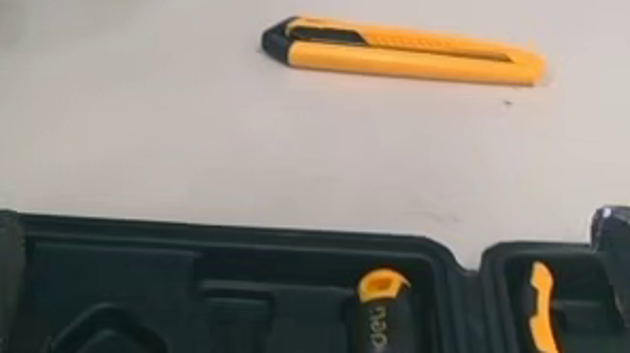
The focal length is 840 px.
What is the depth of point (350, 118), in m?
0.399
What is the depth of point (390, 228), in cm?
34.6
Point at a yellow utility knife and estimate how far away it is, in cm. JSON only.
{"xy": [320, 43], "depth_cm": 42.7}
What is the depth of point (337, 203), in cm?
35.7
